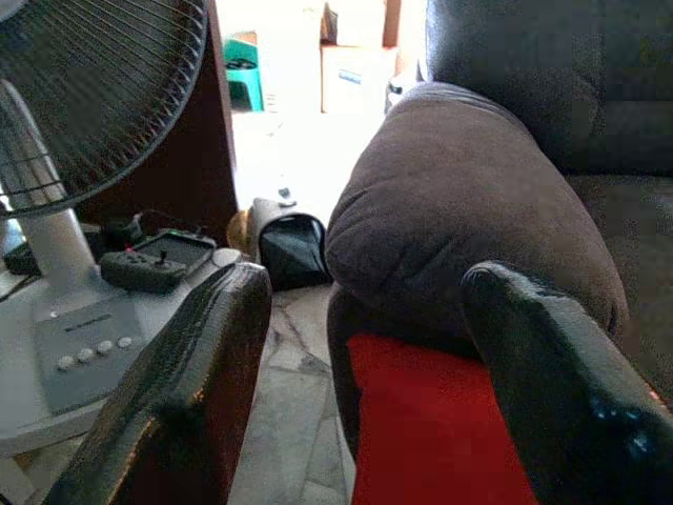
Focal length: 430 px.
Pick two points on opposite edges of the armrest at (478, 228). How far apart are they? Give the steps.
Real size ≈ 26.3 cm
Endpoints: (355, 168), (624, 299)
Size in pixels = √((624 − 355)² + (299 − 168)²) = 299 px
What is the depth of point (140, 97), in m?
0.353
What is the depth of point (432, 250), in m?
0.325
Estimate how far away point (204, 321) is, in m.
0.071
